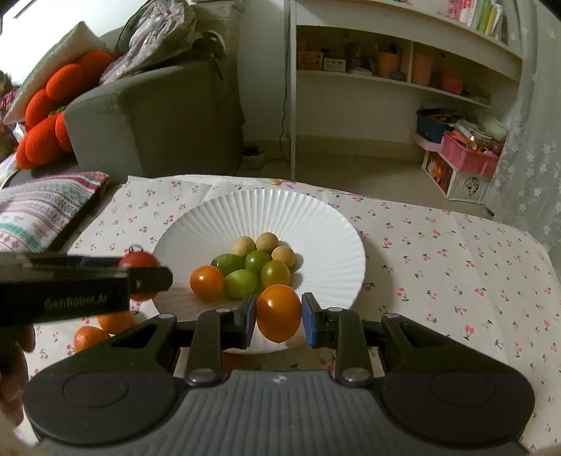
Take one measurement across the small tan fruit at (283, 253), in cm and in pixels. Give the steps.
True size ≈ 2.4 cm
Opposite edges: (274, 249), (295, 260)
Size in pixels = sqrt((295 - 274)^2 + (260 - 249)^2) = 24 px
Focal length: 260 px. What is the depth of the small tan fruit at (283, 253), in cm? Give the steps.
Depth = focal length * true size / size in pixels = 260 * 2.4 / 24 = 26.0 cm
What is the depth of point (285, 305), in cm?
13.3
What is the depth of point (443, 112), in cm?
95.9
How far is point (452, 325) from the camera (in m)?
0.22
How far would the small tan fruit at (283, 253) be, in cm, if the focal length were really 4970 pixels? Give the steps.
Depth = focal length * true size / size in pixels = 4970 * 2.4 / 24 = 497.0 cm
